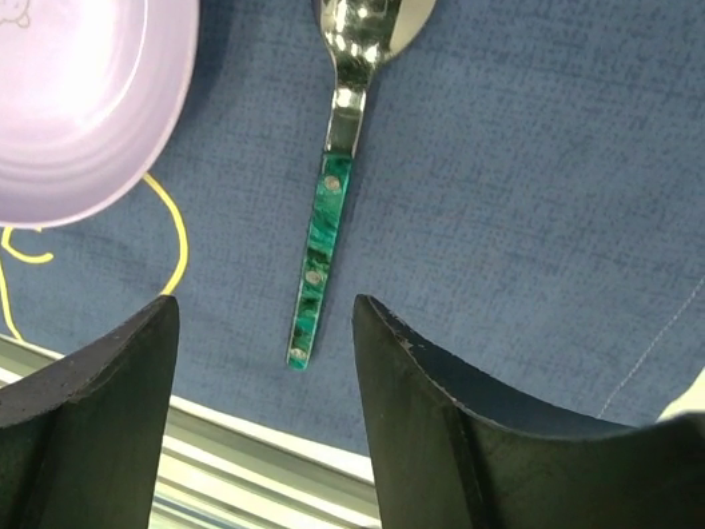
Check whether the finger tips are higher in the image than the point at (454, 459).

Yes.

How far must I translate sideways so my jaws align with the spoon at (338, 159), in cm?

For the spoon at (338, 159): 3cm to the right.

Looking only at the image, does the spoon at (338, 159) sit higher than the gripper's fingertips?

Yes.

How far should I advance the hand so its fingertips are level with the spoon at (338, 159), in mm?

Roughly 71mm ahead of the tips.

